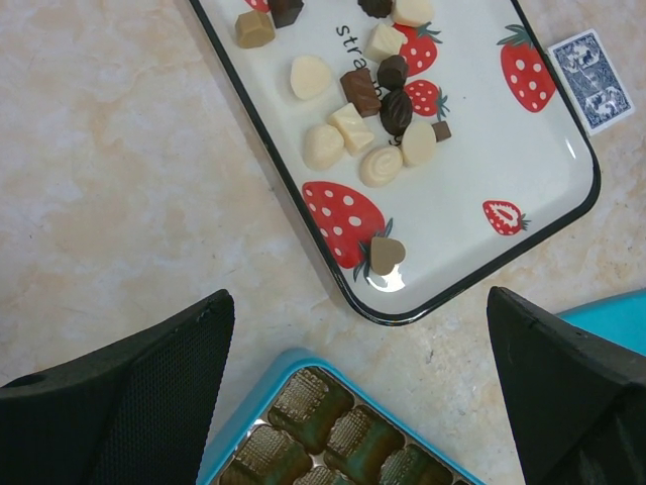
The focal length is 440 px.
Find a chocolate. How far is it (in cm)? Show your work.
Position in the image: (360, 93)
Edge pixels: (353, 71), (368, 115)
Apparent size = sqrt((368 - 353)^2 + (115 - 71)^2) = 46 px
True size: about 3.5 cm
Depth = focal length * true size / apparent size = 440 * 3.5 / 46 = 33.5 cm
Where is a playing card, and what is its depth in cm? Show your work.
Position in the image: (577, 55)
Edge pixels: (571, 38), (613, 123)
Apparent size = sqrt((613 - 571)^2 + (123 - 38)^2) = 95 px
True size: about 8.8 cm
Depth = focal length * true size / apparent size = 440 * 8.8 / 95 = 40.8 cm
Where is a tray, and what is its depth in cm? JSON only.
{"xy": [470, 207], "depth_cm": 36.6}
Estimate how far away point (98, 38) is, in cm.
30.2
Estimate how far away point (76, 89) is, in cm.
29.4
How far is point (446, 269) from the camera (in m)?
0.352
